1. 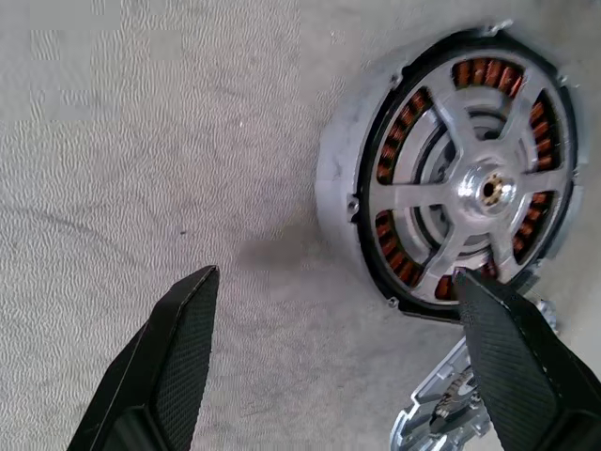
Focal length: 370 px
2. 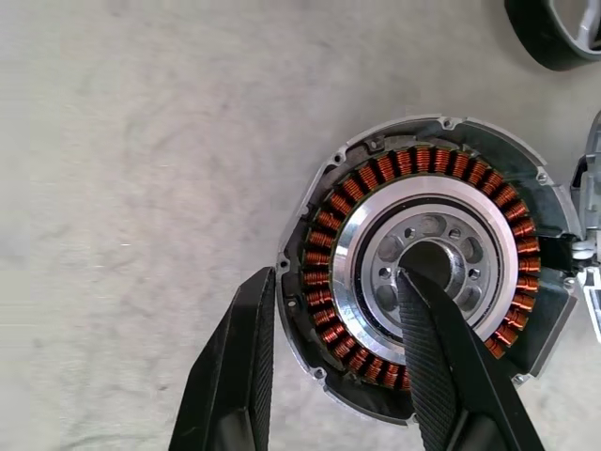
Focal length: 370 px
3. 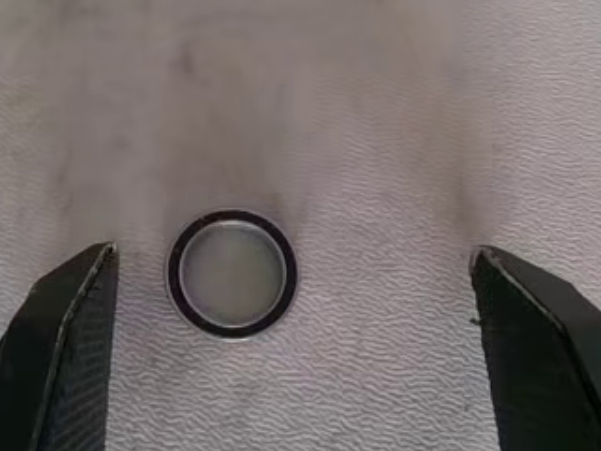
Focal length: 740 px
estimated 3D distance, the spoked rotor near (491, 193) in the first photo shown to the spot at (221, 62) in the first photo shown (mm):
96
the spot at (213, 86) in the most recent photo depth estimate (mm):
116
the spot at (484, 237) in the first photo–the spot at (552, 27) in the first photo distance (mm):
102
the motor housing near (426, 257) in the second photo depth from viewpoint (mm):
111
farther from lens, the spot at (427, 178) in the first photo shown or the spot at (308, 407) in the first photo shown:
spot at (308, 407) in the first photo shown
